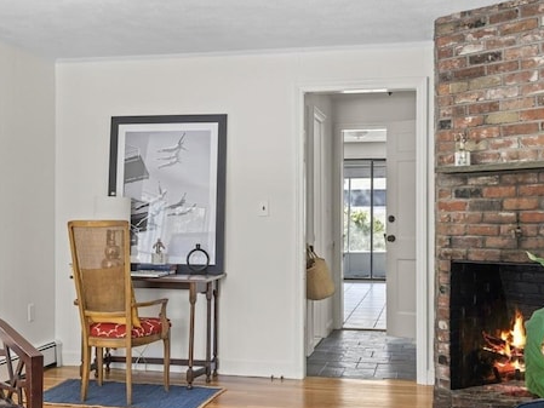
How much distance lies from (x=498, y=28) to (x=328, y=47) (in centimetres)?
132

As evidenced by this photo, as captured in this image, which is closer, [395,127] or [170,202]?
[170,202]

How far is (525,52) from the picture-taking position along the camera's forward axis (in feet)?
14.1

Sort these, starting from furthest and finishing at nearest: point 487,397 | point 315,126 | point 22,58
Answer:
point 315,126, point 22,58, point 487,397

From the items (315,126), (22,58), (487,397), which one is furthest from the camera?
(315,126)

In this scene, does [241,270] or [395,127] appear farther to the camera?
[395,127]

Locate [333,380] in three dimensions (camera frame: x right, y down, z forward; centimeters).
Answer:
(43, 124, 542)

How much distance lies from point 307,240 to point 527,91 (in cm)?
230

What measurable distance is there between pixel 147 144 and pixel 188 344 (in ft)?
4.92

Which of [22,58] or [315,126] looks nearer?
[22,58]

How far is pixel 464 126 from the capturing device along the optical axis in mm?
4583

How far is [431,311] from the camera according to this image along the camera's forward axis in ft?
17.2

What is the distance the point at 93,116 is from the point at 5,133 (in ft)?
2.65

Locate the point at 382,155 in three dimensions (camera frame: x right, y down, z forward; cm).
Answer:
(181, -80, 1274)

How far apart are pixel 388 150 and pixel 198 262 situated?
2.62m

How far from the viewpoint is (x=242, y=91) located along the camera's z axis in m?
5.58

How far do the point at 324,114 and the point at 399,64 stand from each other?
1.74m

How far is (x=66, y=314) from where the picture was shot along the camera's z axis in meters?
5.86

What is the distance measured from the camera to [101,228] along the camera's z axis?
4.71 m

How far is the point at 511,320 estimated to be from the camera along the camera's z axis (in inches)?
189

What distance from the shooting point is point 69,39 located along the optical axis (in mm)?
5109

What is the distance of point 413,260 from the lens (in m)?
7.40

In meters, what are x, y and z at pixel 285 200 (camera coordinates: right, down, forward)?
(0.09, -0.03, 5.51)
